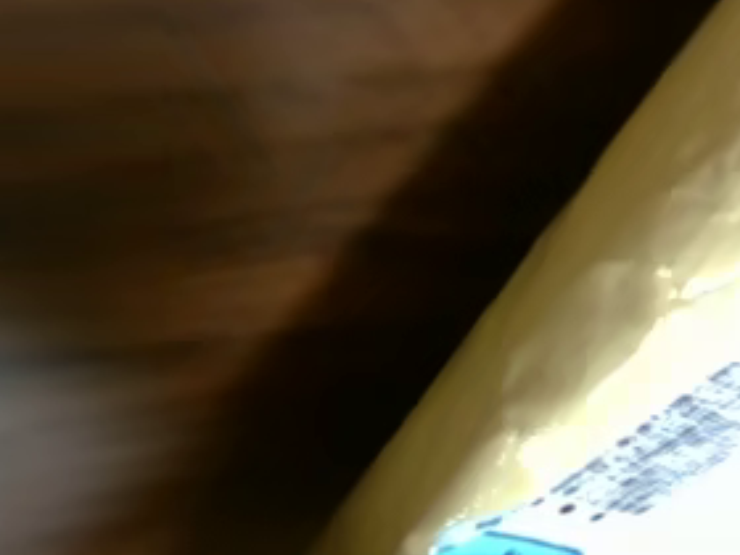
please estimate depth for the spot at pixel (x=553, y=418)
I need it in mm. 82 mm
how far away is the spot at pixel (x=207, y=88) from the camera in this shot
I need it in mm. 66 mm
Distance of the spot at pixel (x=580, y=27) from the lens (mm)? 81 mm
Going by depth from the camera, is the spot at pixel (x=107, y=212) the nearer one relative to the spot at pixel (x=373, y=315)? Yes
Estimate the distance from the camera to the spot at pixel (x=241, y=344). I need it in mm. 88 mm
What's the spatial distance between the spot at pixel (x=128, y=247) and the spot at pixel (x=107, y=212) (mm)? 4 mm
